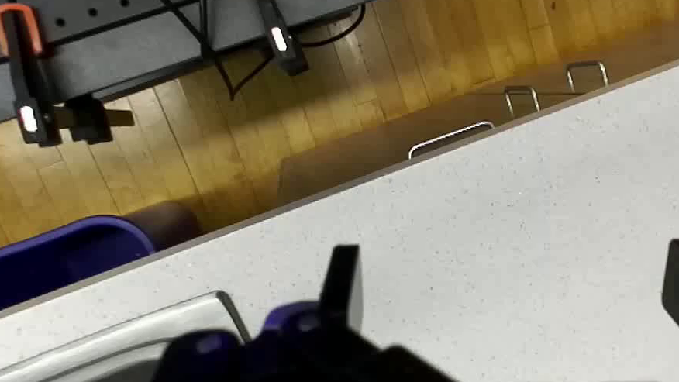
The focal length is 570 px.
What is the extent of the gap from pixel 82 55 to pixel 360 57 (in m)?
0.884

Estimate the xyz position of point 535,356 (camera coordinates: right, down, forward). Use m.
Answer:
(0.196, 0.166, 0.545)

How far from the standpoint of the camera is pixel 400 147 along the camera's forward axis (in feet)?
3.282

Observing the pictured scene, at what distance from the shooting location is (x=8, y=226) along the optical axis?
1340mm

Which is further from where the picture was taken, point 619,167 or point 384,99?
point 384,99

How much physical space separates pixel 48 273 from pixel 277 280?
0.615 meters

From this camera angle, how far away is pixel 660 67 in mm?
514

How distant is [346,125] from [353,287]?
1228mm

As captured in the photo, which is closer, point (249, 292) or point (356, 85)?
point (249, 292)

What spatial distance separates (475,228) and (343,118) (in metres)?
0.860

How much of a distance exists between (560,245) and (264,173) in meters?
0.919

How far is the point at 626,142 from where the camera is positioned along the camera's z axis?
1.699 ft

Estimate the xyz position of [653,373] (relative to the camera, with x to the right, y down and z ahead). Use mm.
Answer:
(332, 193, 562)

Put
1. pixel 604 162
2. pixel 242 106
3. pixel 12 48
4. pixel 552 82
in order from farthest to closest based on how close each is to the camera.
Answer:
pixel 242 106 > pixel 552 82 > pixel 604 162 > pixel 12 48

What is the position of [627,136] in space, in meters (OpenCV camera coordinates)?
(0.276, -0.052, 0.517)

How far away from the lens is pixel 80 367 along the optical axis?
1.663 ft

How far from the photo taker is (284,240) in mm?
504

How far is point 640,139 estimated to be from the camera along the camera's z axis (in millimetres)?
518

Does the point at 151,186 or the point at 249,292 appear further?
the point at 151,186

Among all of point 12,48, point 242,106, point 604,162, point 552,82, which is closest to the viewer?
point 12,48

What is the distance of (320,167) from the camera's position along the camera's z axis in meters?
1.082

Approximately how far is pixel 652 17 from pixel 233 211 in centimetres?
113.7

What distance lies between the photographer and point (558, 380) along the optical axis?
0.552 metres
